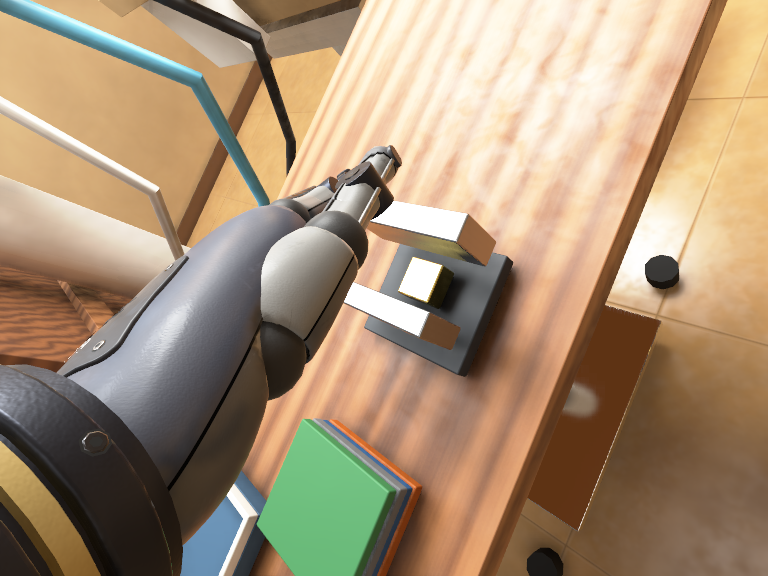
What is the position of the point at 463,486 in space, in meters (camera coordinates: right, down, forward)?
(0.070, 0.176, 0.354)

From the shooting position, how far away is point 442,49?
0.541m

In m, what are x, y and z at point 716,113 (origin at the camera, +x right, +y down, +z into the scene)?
(0.864, -0.453, 1.040)

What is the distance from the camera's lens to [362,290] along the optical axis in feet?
1.165

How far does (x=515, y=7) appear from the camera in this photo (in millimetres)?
485

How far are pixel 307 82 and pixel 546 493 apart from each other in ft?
7.792

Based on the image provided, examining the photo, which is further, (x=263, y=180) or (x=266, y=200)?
(x=263, y=180)

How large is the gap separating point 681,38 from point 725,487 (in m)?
0.905

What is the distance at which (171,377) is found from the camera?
0.074 m

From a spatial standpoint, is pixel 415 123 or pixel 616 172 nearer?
pixel 616 172

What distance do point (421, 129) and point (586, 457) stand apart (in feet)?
2.660

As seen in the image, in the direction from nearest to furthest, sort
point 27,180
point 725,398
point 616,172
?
point 616,172, point 725,398, point 27,180

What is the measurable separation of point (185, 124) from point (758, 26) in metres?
2.686

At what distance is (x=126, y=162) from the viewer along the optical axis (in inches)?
92.49

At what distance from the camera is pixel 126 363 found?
0.075 metres

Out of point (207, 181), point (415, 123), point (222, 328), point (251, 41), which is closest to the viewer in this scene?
point (222, 328)

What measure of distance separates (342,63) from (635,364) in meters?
0.870

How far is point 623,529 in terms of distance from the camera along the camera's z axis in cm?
90.4

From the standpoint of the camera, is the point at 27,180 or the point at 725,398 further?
the point at 27,180

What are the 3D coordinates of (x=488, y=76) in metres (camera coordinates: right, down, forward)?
(0.125, -0.253, 0.478)

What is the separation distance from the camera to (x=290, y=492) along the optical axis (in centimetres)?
40.3

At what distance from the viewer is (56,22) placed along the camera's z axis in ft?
2.260

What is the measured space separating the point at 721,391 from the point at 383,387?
86.6 centimetres
